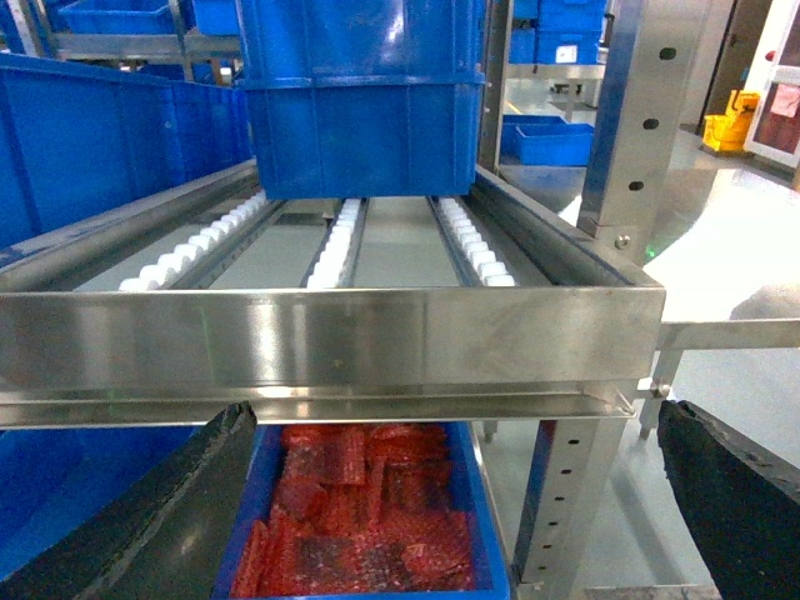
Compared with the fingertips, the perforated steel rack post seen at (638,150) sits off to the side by 16.5 cm right.
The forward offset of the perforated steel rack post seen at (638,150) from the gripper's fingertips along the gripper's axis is 33.0 cm.
